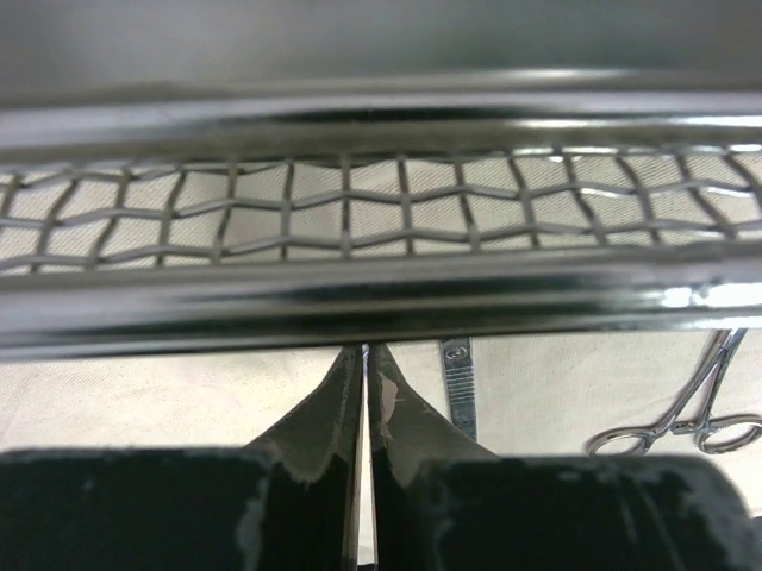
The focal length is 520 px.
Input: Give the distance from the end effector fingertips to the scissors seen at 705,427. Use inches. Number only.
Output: 5.5
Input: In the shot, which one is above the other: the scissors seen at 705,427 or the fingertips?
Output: the fingertips
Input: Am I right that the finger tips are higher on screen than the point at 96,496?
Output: yes
